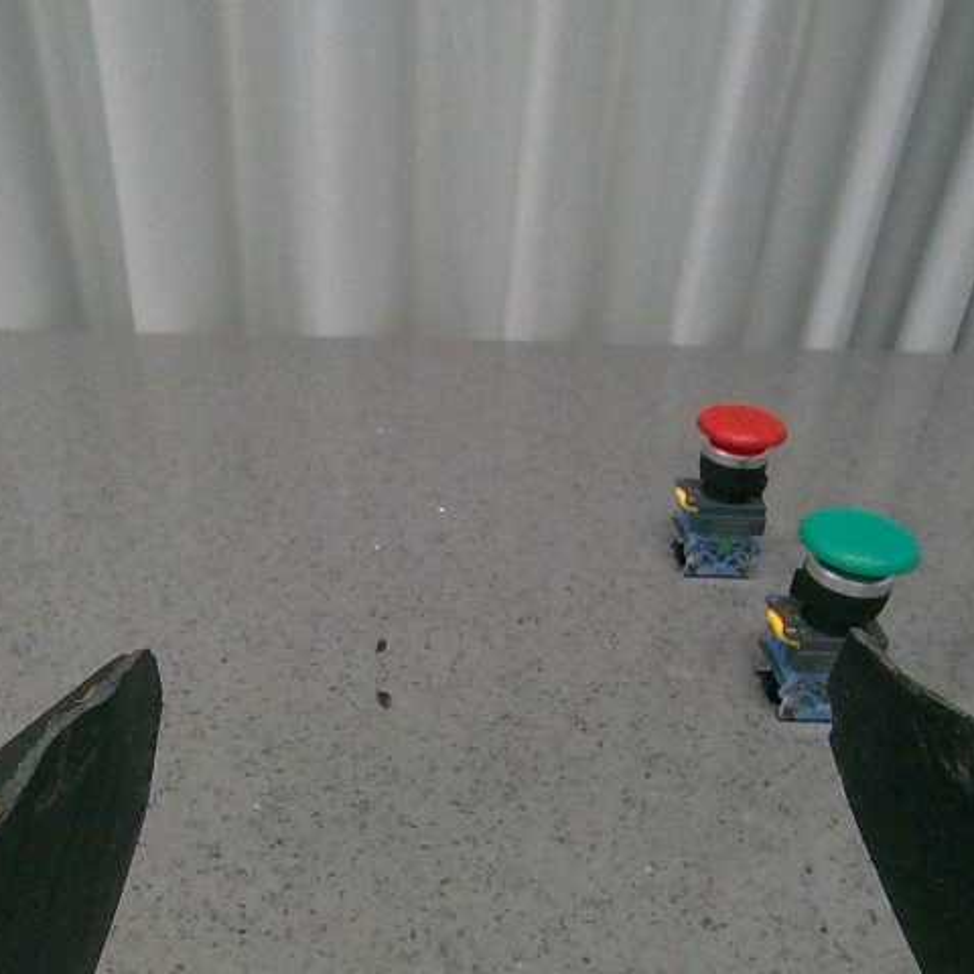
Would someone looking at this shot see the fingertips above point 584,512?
no

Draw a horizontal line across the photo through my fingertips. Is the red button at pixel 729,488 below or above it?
above

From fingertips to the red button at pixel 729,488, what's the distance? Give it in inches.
approx. 11.7 in

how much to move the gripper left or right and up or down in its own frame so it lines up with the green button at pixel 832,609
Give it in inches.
5.5 in to the right, then 4.1 in down

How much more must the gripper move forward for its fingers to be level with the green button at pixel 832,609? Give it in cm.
approx. 14.5 cm

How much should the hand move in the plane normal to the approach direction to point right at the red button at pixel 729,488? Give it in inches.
5.4 in to the right, then 4.3 in down

